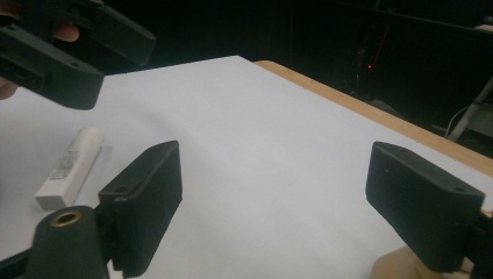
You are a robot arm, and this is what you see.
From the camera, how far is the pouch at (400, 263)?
143 millimeters.
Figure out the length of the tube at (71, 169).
88 millimeters.
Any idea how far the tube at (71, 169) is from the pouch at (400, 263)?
250 millimeters.
